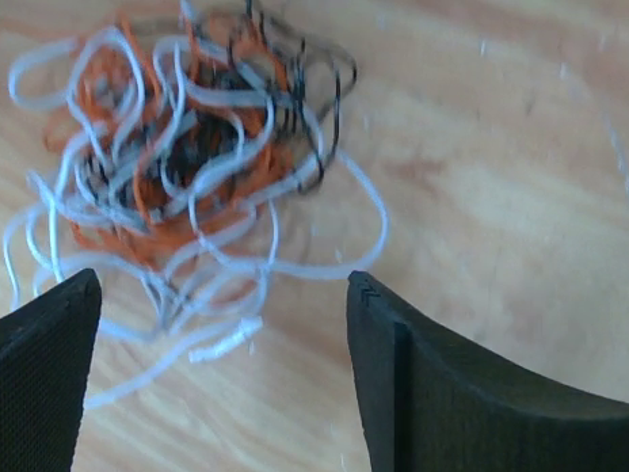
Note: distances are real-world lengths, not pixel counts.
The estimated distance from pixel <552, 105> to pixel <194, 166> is 0.133 m.
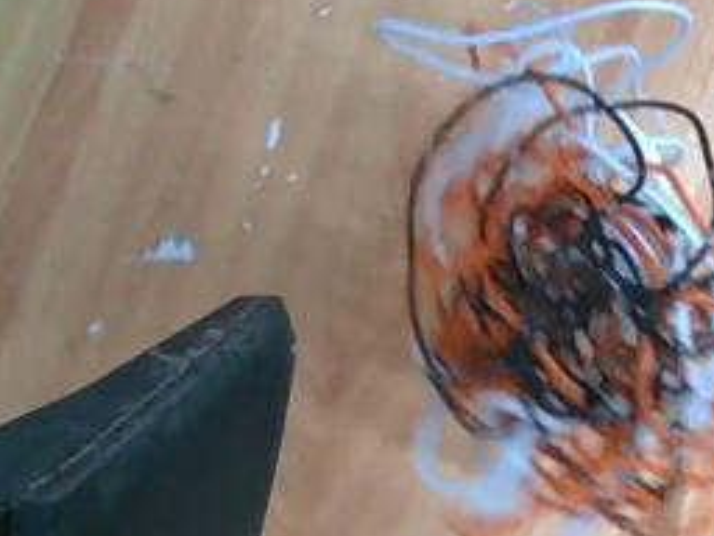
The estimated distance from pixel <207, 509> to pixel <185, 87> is 0.234 m.
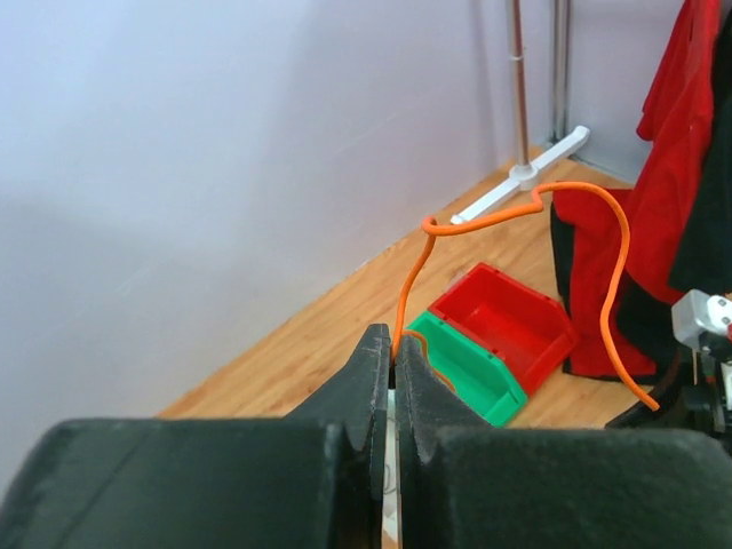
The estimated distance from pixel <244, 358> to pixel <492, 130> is 0.628 m.
